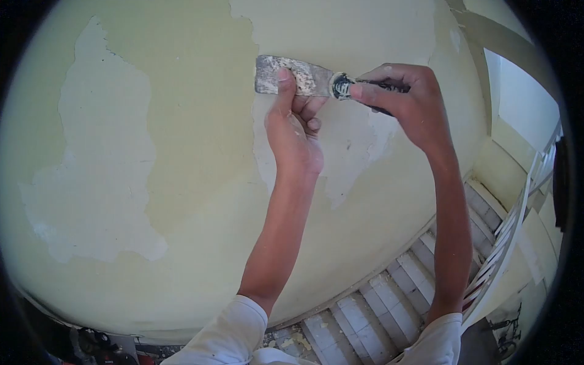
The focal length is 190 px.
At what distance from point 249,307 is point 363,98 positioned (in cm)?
31.3

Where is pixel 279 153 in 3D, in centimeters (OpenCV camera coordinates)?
(-1.4, -3.1, 19.7)

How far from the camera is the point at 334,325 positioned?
57.08 inches

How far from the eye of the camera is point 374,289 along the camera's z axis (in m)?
1.481

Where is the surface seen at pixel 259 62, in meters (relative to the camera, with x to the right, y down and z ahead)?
(-0.036, -0.139, 0.185)

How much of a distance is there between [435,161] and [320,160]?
12.9 cm

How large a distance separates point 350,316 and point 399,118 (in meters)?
1.905

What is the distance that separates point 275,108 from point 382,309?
6.377 feet

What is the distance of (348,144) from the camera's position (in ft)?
1.106

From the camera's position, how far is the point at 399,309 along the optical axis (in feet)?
4.348

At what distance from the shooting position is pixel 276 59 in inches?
7.03

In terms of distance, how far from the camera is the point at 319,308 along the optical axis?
58.07 inches

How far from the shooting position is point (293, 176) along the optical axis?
0.655ft

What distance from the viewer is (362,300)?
154.1cm

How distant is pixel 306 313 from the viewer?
144.7cm

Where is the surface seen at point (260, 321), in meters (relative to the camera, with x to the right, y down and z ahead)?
(-0.044, 0.214, 0.228)

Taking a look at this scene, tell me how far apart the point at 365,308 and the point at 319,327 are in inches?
19.11
